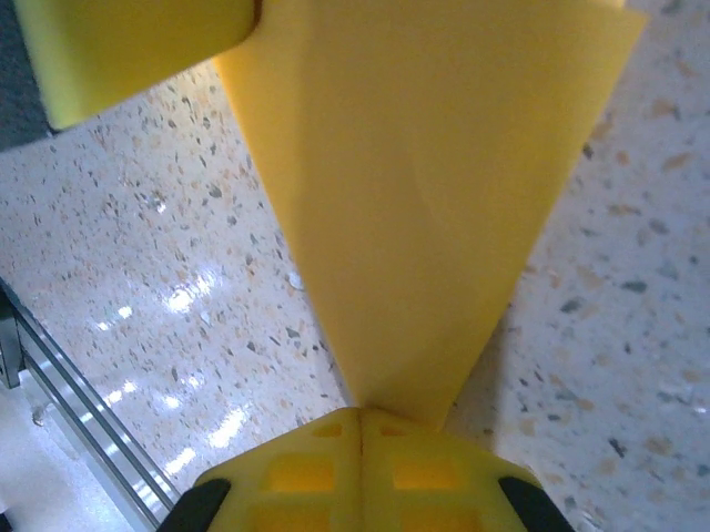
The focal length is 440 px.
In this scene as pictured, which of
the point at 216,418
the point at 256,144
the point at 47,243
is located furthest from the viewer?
the point at 47,243

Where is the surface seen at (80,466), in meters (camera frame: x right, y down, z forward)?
(-0.162, 0.115, 0.252)

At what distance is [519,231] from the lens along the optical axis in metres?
0.062

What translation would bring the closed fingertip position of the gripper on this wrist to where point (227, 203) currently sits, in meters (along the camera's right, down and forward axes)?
(-0.031, -0.050, 0.008)

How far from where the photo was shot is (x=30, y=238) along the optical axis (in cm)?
19.4

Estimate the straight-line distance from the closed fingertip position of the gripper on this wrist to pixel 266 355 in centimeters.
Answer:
3.2

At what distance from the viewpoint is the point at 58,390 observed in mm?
239

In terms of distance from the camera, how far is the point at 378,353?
8.4 cm

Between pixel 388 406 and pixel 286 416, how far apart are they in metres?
0.036

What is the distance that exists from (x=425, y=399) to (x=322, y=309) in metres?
0.028

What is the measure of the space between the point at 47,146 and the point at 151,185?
0.222ft

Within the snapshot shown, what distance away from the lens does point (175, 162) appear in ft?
0.356

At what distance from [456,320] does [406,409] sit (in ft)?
0.080

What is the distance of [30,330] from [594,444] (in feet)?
0.911

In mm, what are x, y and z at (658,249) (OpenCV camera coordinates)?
(37, -3, 53)

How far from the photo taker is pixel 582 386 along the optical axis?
2.49 inches

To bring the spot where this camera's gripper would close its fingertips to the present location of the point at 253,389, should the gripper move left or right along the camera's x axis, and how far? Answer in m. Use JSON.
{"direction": "left", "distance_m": 0.029}

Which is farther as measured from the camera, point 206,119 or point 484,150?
point 206,119

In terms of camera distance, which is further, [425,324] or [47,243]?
[47,243]

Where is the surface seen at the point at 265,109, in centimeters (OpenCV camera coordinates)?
(-1.7, -3.1, 8.2)

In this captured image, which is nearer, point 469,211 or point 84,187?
point 469,211

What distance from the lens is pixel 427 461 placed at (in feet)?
0.230

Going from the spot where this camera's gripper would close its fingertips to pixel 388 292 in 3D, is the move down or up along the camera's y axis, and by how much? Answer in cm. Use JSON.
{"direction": "up", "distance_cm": 3.1}

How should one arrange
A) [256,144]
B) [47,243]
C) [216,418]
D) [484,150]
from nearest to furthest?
[484,150], [256,144], [216,418], [47,243]

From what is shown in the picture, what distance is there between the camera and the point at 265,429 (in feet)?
0.393

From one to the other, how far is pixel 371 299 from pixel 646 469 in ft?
0.161

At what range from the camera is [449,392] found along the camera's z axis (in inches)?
3.09
